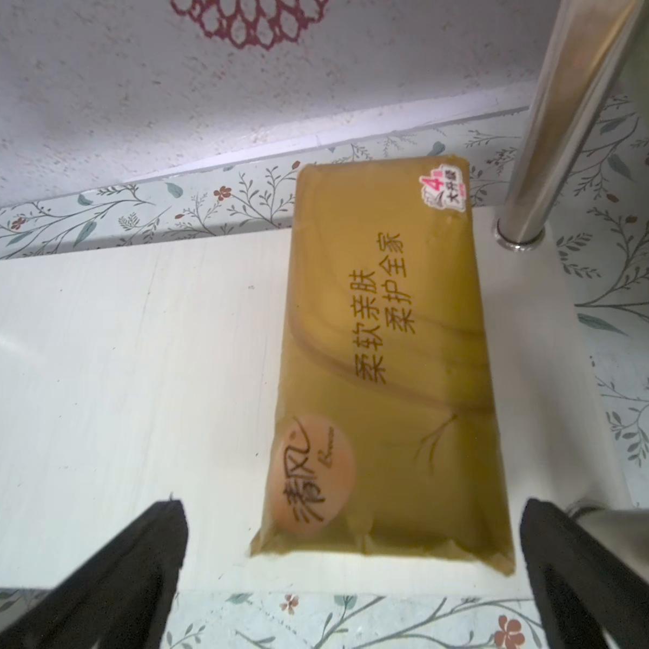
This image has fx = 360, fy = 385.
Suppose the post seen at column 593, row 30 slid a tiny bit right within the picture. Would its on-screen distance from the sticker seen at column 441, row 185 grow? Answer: yes
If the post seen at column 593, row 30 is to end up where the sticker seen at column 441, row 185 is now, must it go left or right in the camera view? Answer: left
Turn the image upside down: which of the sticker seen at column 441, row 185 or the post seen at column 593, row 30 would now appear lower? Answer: the post
